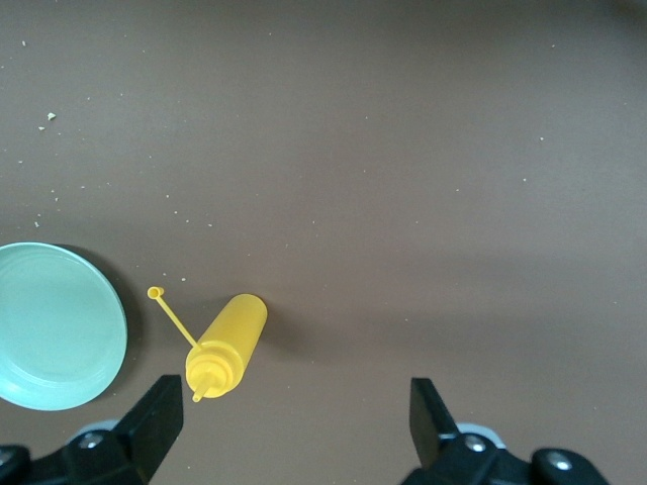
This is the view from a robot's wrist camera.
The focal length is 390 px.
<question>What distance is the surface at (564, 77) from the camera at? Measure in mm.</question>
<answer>Approx. 399 millimeters</answer>
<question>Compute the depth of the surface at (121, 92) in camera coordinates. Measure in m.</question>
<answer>Approx. 0.417 meters</answer>
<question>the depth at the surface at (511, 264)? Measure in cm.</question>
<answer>Approx. 42.9 centimeters</answer>
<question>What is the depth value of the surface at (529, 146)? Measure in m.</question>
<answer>Approx. 0.411 meters</answer>
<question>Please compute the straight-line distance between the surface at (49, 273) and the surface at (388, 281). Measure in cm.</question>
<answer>Approx. 38.6 centimeters</answer>
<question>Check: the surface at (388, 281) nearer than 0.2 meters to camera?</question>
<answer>No</answer>
